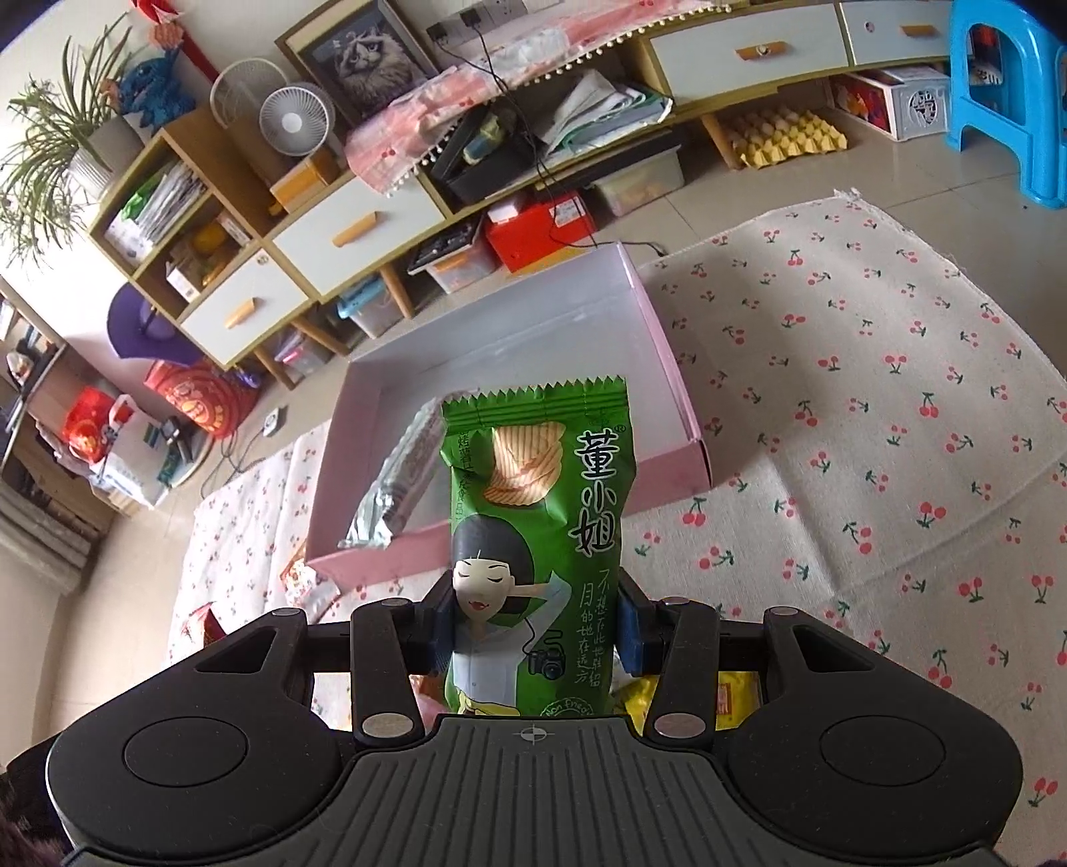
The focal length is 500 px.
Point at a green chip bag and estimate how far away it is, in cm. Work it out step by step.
Location: (542, 461)
Edge pixels: (452, 549), (620, 546)
Apparent size = √((620 - 452)² + (549 - 546)²) = 168 px
Actual size ≈ 4.1 cm
Distance = focal length · actual size / apparent size = 500 · 4.1 / 168 = 12.2 cm
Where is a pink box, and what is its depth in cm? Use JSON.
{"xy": [583, 317], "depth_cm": 37.4}
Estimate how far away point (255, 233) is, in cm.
91.8
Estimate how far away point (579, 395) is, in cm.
12.3
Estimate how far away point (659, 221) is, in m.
0.965
